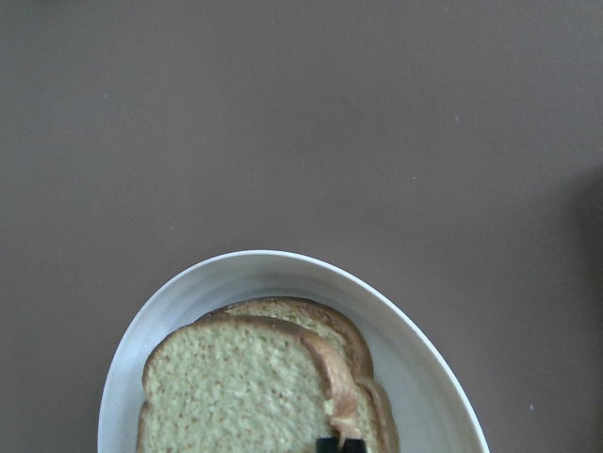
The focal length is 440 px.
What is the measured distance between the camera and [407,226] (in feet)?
0.66

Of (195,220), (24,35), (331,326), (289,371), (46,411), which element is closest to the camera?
(289,371)

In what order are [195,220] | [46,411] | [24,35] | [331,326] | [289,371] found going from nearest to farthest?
[289,371]
[331,326]
[195,220]
[46,411]
[24,35]

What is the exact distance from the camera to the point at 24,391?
31.0 cm

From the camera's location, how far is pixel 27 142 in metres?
0.33

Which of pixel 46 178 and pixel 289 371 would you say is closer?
pixel 289 371

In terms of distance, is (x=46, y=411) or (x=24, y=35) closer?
(x=46, y=411)

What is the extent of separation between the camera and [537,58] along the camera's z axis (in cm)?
18.0

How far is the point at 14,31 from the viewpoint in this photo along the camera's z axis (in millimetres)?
344

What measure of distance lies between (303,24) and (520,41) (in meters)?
0.11

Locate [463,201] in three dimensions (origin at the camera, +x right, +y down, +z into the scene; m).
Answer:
(0.070, -0.010, 0.190)

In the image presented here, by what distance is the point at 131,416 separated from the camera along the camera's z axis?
23.9 centimetres

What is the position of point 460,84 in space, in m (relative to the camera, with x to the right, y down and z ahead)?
(0.070, -0.062, 0.193)

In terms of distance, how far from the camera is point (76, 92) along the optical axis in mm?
305

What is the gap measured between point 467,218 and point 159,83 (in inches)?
7.88

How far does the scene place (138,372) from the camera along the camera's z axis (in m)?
0.24

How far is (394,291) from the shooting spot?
0.20 metres

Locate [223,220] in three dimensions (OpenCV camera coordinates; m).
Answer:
(-0.044, -0.003, 0.244)

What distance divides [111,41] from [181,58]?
6.5cm

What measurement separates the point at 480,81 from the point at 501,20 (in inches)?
1.07

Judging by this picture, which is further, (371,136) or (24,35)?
(24,35)

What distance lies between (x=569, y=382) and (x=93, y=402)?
0.27 m

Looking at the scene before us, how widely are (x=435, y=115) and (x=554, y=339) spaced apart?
4.15 inches
